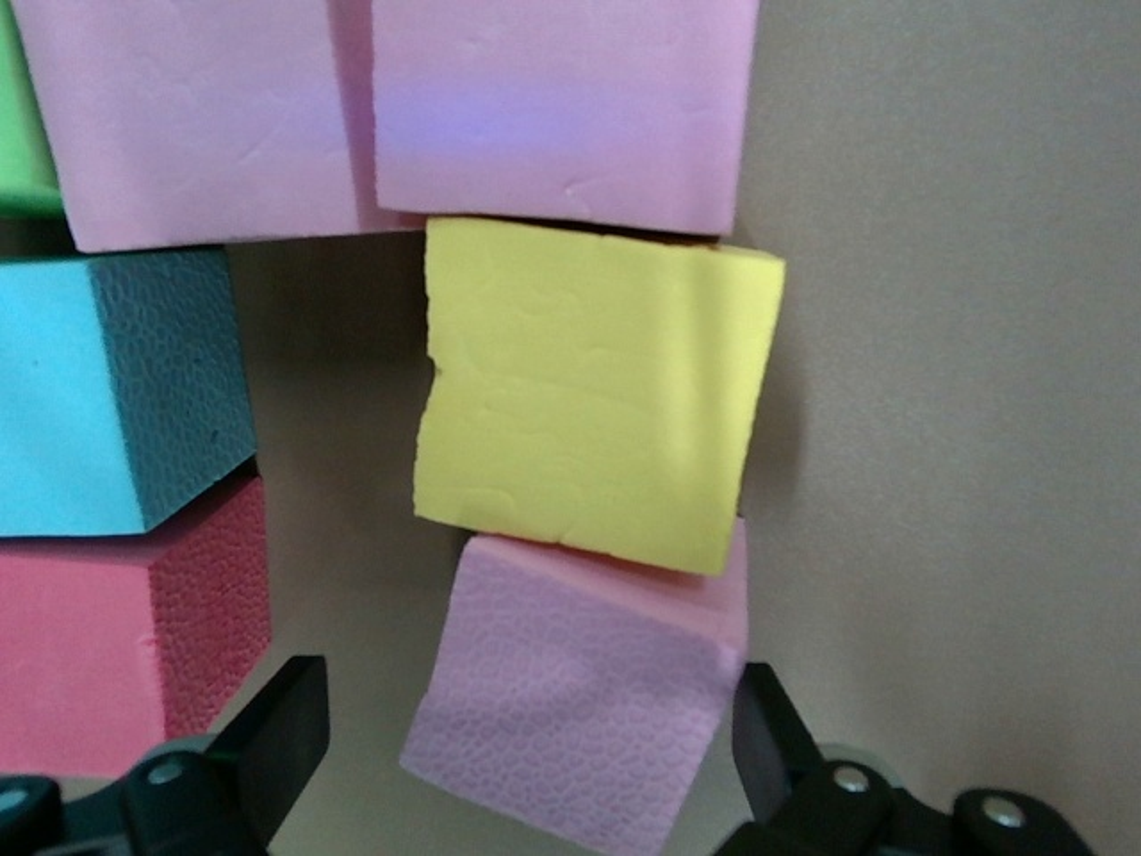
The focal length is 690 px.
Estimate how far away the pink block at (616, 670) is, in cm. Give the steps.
True size: about 5.8 cm
Edge pixels: (447, 618), (730, 705)
Size in the image = sqrt((730 - 447)^2 + (705 - 618)^2) = 296 px
Distance = focal length * true size / size in the image = 690 * 5.8 / 296 = 13.5 cm
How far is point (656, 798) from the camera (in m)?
0.139
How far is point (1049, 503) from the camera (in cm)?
17.1
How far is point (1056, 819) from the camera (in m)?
0.095
